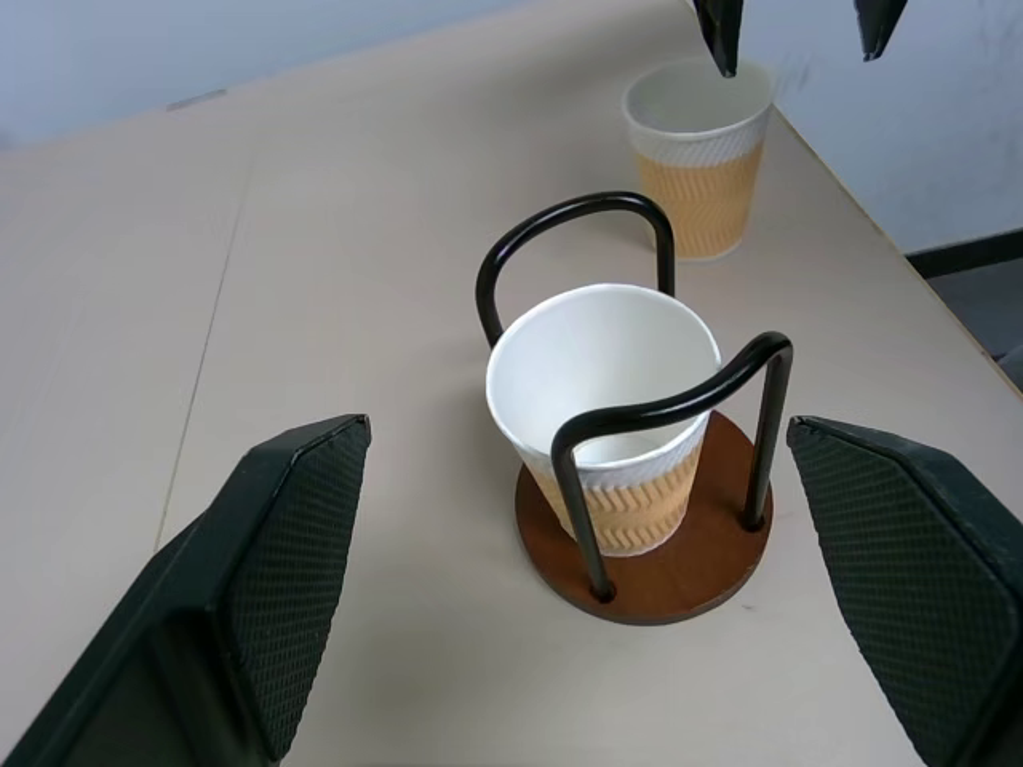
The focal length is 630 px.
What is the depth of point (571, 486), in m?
0.18
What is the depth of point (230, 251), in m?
0.45
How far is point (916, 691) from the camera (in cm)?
7.2
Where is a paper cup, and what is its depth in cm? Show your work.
Location: (668, 111)
Edges: (631, 144), (757, 167)
Apparent span = √((757 - 631)² + (167 - 144)²) = 128 px
Real span ≈ 6.4 cm
Distance = focal length · real span / apparent span = 630 · 6.4 / 128 = 31.5 cm
